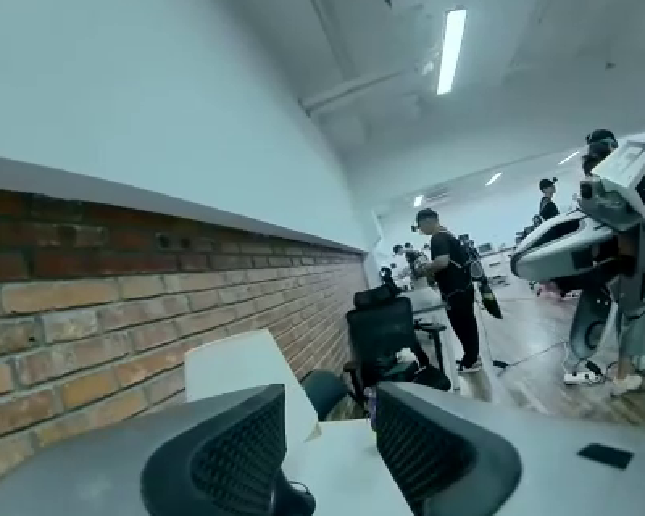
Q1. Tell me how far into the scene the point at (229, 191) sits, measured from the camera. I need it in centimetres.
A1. Roughly 69.8 cm.

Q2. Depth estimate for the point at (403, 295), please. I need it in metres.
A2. 1.889 m or so.

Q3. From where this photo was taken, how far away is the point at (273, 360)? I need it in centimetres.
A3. 36.8 cm, roughly.

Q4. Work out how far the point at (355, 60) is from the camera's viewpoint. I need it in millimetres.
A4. Roughly 2056 mm from the viewpoint.

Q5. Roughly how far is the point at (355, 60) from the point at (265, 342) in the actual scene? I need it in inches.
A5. ~107.9 in

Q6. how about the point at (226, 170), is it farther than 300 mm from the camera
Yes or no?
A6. Yes.

